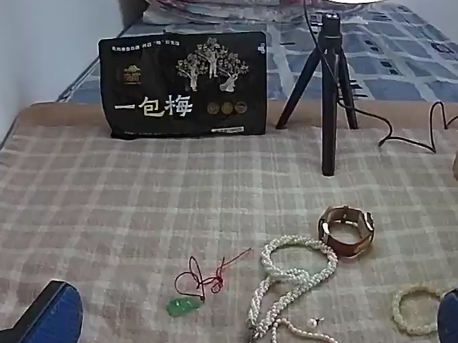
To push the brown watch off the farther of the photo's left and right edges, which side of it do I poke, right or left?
Right.
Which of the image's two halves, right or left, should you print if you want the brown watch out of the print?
Left.
